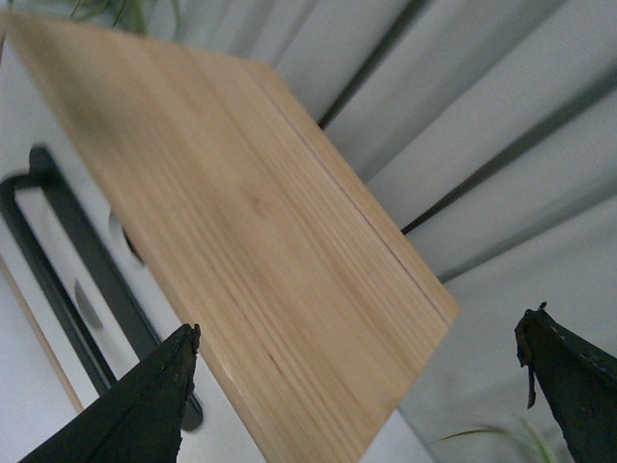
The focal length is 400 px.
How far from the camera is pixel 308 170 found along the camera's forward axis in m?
0.369

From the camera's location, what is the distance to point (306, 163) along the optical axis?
37.5 centimetres

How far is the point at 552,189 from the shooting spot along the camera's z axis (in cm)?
34.4

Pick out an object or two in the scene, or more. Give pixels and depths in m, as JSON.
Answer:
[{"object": "handle", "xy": [50, 271], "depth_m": 0.230}]

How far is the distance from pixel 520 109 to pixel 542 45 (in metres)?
0.051

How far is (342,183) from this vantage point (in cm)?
39.5

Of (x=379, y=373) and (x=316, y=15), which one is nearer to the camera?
(x=379, y=373)

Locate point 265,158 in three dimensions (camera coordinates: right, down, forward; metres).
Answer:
(-0.036, -0.062, 0.335)

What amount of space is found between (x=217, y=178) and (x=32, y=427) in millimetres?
243

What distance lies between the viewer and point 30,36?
25.3 centimetres

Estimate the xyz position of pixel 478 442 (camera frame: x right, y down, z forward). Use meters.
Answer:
(0.208, 0.259, 0.476)

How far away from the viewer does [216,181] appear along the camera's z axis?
0.276 meters

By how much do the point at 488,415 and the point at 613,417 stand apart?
0.454 meters

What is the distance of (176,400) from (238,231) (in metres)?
0.178

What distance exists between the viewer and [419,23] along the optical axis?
36.9 centimetres

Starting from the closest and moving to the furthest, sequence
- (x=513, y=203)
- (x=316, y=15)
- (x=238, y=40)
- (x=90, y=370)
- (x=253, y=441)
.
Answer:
(x=253, y=441) < (x=90, y=370) < (x=513, y=203) < (x=316, y=15) < (x=238, y=40)

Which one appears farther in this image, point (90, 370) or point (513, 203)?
point (513, 203)

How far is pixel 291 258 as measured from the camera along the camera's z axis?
27.5 cm
